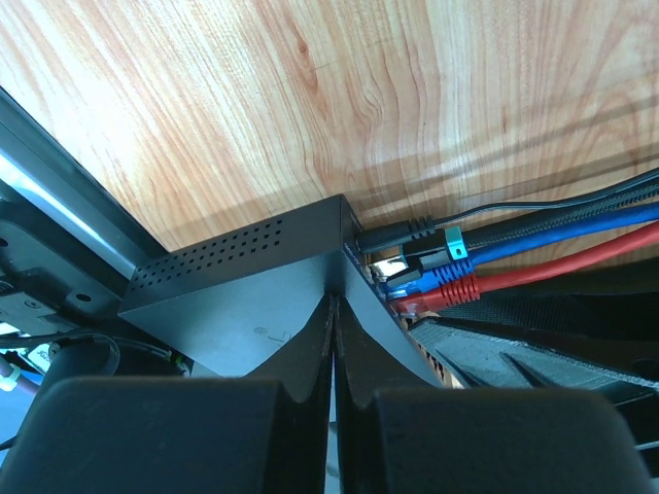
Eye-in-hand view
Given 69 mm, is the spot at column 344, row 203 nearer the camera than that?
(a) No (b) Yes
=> (a) No
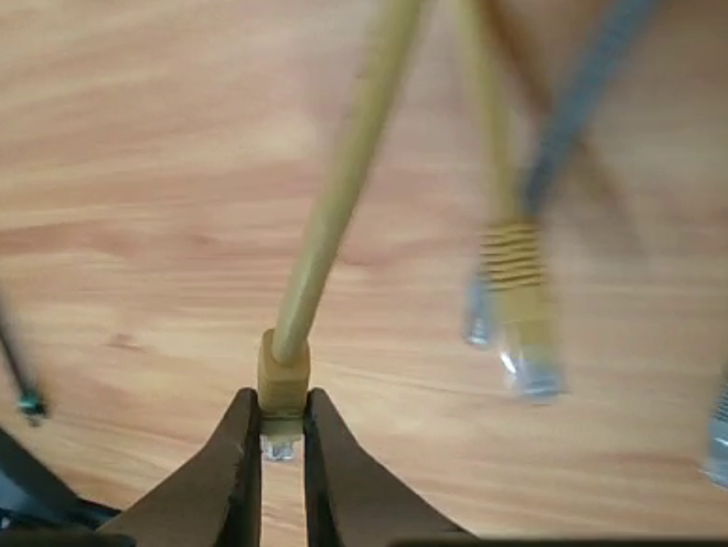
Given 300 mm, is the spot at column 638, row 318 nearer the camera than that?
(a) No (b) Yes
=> (b) Yes
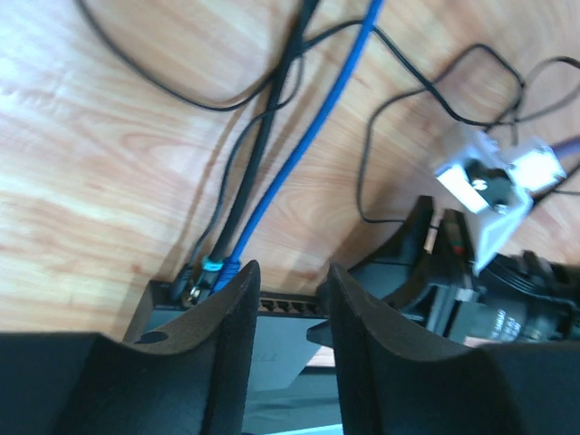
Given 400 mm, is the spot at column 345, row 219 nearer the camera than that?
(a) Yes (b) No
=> (a) Yes
